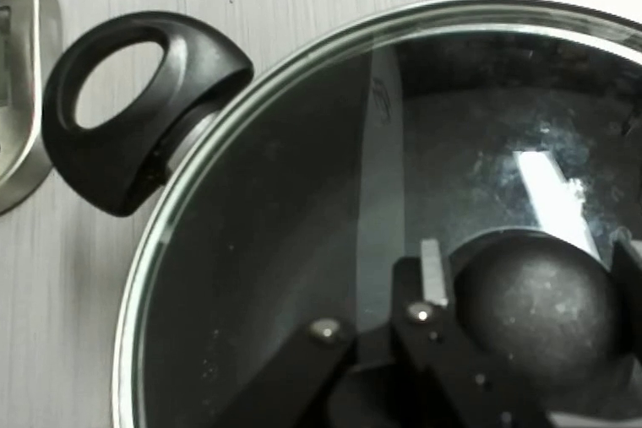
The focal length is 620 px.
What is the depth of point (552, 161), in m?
0.225
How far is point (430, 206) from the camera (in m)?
0.223
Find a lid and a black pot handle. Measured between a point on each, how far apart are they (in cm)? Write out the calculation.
Lid: at (480, 117), depth ≈ 23.2 cm
Black pot handle: at (108, 157), depth ≈ 23.6 cm
Difference across the image ≈ 14.2 cm
Depth difference = 23.6 − 23.2 = 0.4 cm
Distance = √(difference across the image² + depth difference²) = √(14.2² + 0.4²) = 14.2 cm
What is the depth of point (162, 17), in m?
0.245
